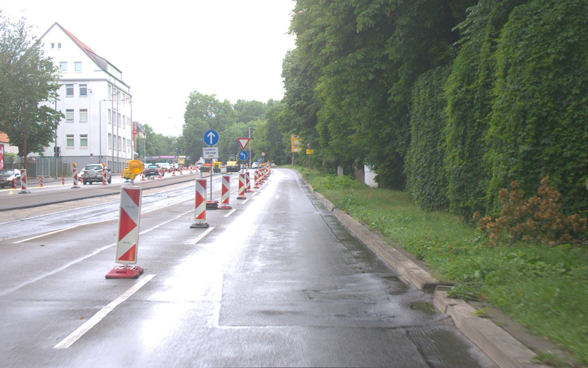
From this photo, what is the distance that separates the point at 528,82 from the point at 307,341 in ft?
33.0

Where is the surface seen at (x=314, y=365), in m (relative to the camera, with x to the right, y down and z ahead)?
(0.18, 1.43, 8.15)

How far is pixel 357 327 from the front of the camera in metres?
10.1

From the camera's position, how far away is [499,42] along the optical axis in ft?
68.4

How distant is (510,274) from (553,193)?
4.03 metres

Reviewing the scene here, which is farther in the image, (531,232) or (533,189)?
(533,189)

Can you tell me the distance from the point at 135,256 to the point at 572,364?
862 centimetres

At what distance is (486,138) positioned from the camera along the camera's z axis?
2267 cm

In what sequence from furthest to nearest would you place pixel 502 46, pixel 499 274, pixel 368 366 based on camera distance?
1. pixel 502 46
2. pixel 499 274
3. pixel 368 366

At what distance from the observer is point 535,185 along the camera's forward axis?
707 inches

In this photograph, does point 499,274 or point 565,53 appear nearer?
point 499,274

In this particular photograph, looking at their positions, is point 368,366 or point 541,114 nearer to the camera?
point 368,366

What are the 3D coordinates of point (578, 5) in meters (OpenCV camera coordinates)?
(4.91, -2.97, 18.03)

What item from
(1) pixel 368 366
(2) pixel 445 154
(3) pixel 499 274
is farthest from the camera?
(2) pixel 445 154

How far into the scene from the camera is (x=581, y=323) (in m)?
9.21

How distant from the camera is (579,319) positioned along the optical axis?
31.1ft

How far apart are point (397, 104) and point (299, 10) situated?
512 inches

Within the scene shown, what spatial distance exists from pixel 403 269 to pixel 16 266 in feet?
19.2

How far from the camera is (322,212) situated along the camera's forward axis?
113 ft

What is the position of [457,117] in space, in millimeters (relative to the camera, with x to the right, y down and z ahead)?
(3696, -1374, 23355)

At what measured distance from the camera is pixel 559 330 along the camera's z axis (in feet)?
28.4

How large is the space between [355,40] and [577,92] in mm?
17357

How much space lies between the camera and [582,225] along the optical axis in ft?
54.0
